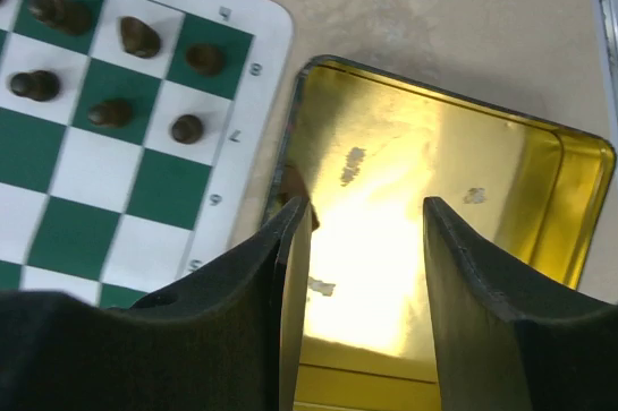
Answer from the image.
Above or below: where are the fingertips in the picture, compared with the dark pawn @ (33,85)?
Below.
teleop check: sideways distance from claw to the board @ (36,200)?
Left by 170 mm.
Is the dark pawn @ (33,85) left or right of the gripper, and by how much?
Left by 159 mm.
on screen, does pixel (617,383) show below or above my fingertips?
Below.
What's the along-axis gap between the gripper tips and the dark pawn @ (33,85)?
Approximately 89 mm.
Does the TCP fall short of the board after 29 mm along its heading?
Yes.
